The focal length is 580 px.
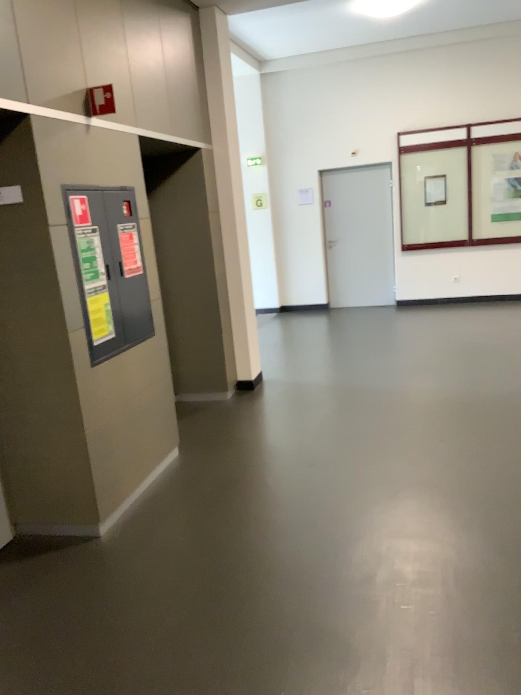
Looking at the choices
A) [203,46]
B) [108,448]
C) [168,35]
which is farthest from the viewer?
[203,46]

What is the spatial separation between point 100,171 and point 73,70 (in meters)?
0.49

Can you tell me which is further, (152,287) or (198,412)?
(198,412)

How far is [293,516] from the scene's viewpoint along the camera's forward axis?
305 centimetres

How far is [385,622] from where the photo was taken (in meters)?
2.23

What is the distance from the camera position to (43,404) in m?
2.93

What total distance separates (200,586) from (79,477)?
88 cm

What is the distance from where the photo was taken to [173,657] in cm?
216

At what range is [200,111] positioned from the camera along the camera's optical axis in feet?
15.0

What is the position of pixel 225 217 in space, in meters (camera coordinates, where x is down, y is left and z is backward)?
(-1.03, 0.29, -4.90)

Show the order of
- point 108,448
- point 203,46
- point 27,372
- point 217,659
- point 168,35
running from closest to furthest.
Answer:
1. point 217,659
2. point 27,372
3. point 108,448
4. point 168,35
5. point 203,46

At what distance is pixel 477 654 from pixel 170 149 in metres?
3.72

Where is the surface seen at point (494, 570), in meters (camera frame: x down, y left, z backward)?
(0.98, -1.00, -2.47)

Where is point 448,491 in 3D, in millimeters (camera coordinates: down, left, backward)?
(816, -1016, -3143)

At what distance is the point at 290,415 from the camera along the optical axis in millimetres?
4520

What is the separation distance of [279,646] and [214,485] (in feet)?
4.53

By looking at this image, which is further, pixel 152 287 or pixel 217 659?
pixel 152 287

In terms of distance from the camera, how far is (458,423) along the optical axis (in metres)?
4.05

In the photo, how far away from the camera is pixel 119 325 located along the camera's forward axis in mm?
3303

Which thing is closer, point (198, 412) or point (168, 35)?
point (168, 35)

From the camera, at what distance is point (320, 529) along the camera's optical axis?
9.51ft

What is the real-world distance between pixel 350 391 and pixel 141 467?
2096 millimetres

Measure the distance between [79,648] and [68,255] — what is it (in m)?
1.72
